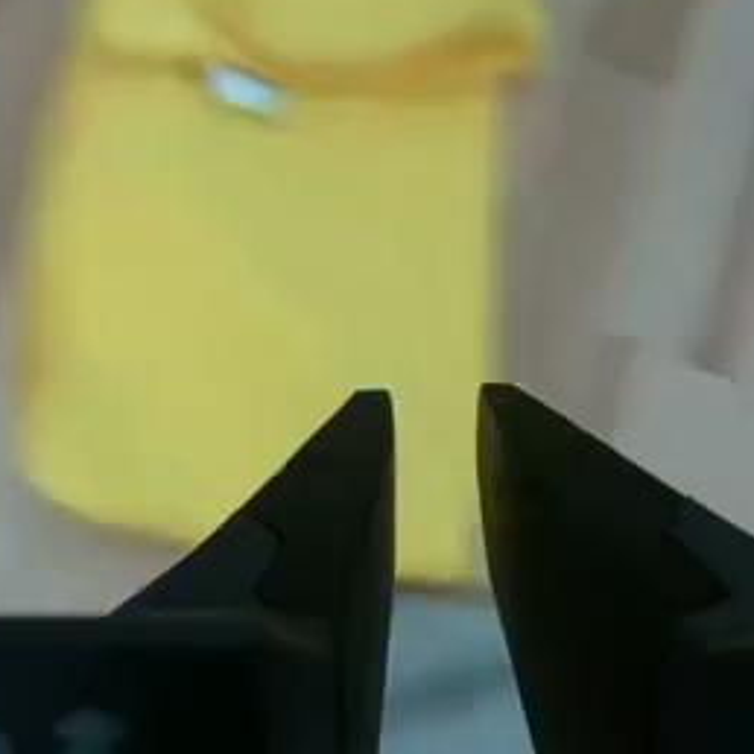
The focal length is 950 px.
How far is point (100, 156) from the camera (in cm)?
29.4
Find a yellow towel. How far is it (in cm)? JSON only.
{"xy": [258, 258], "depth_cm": 29.5}
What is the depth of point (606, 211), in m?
0.33
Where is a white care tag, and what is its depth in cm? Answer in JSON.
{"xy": [246, 92], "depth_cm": 31.3}
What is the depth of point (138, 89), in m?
0.30
